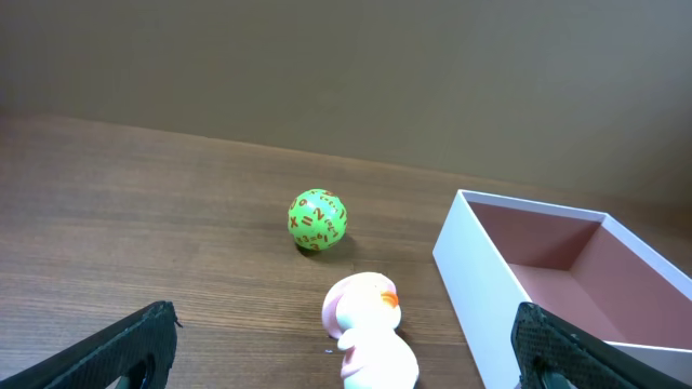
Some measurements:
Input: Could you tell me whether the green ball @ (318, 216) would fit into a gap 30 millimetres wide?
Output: No
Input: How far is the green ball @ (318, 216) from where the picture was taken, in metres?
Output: 0.352 metres
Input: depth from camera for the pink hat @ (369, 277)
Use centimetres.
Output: 29.7 centimetres
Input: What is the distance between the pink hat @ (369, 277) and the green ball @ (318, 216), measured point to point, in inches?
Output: 3.4 inches
